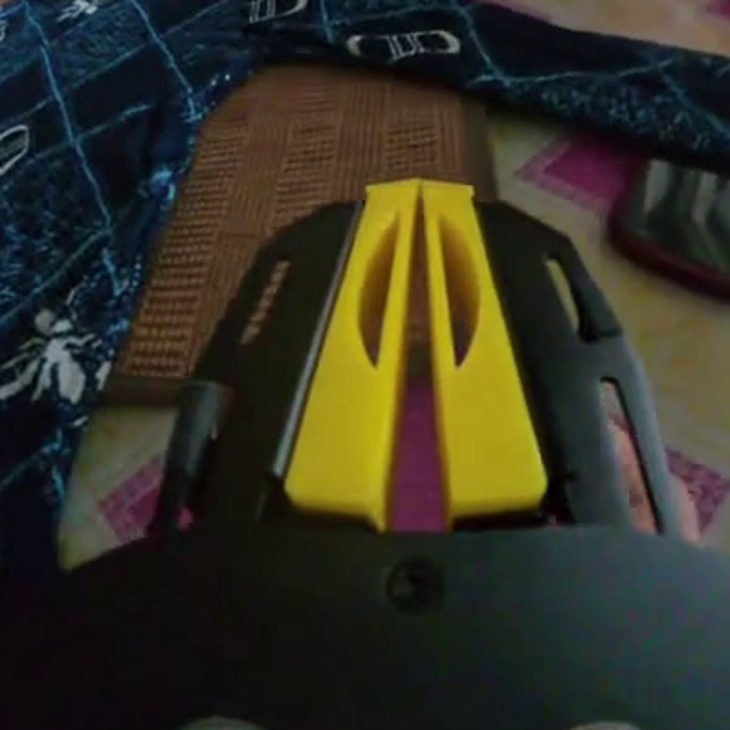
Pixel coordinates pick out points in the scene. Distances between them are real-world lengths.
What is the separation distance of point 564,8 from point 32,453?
0.597 meters

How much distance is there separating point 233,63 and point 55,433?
0.350m

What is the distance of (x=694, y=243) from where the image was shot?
0.898 feet

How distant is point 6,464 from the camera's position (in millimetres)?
288

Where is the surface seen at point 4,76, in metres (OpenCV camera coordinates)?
(-0.472, -0.313, 0.503)

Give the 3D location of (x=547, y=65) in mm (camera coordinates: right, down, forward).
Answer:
(147, -234, 349)

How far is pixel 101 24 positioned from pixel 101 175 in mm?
327

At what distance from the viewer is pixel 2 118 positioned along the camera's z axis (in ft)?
1.495

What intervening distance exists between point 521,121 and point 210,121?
10.63 inches

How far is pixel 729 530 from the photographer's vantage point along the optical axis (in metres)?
0.229

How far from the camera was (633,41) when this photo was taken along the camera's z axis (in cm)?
34.3

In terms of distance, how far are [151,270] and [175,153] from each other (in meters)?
0.096

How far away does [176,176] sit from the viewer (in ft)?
1.171

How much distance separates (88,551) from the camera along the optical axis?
0.283 meters

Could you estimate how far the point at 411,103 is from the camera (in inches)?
14.60

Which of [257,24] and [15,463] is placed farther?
[257,24]

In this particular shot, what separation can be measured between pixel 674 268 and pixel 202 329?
11.48 inches

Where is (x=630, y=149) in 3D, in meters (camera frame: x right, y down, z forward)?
(0.195, -0.148, 0.323)

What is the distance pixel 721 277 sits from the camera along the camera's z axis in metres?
0.263

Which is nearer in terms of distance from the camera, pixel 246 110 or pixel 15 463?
pixel 15 463

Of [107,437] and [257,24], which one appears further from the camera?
[257,24]
